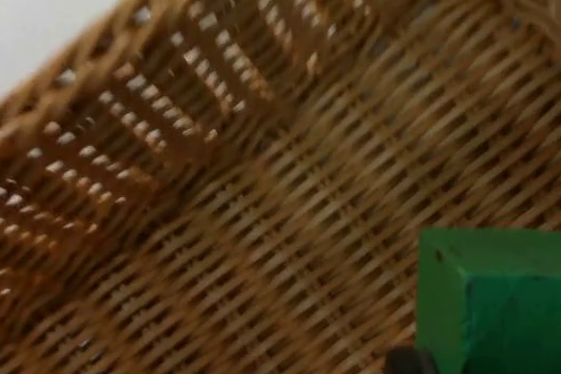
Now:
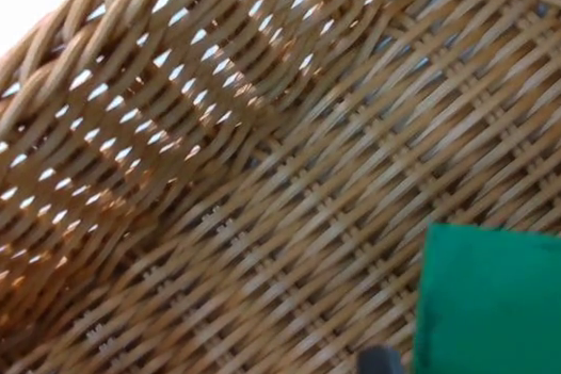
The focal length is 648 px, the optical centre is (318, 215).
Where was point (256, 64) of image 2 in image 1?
[270, 63]
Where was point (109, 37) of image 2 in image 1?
[151, 37]
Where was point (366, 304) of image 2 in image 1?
[359, 271]
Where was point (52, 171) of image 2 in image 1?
[94, 149]
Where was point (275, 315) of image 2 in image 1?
[279, 279]
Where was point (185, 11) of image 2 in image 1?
[214, 18]
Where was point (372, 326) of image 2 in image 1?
[364, 290]
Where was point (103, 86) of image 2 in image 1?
[143, 78]
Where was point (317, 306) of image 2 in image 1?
[315, 272]
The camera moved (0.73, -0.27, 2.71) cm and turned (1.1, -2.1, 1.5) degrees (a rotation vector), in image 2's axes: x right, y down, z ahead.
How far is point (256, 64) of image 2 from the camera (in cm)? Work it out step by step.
Match in image 1: (270, 63)
Lens distortion: small
Without the rotation = (270, 63) rotated by (-1.1, 2.1, -1.5) degrees = (290, 77)
Parallax in x = 290 − 256 = 34 px
Pixels from centre = 290 − 318 = -28 px
Depth = (focal length × move right − pixels from centre × move ahead) ÷ parallax = (648 × 0.73 − (-28) × 2.71) ÷ 34 = (473.04 − (-75.88)) ÷ 34 = 548.92 ÷ 34 = 16.1 cm
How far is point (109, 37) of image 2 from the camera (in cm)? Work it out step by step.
Match in image 1: (151, 37)
Lens distortion: small
Without the rotation = (151, 37) rotated by (-1.1, 2.1, -1.5) degrees = (173, 56)
Parallax in x = 173 − 109 = 64 px
Pixels from centre = 173 − 318 = -145 px
Depth = (focal length × move right − pixels from centre × move ahead) ÷ parallax = (648 × 0.73 − (-145) × 2.71) ÷ 64 = (473.04 − (-392.95)) ÷ 64 = 865.99 ÷ 64 = 13.5 cm
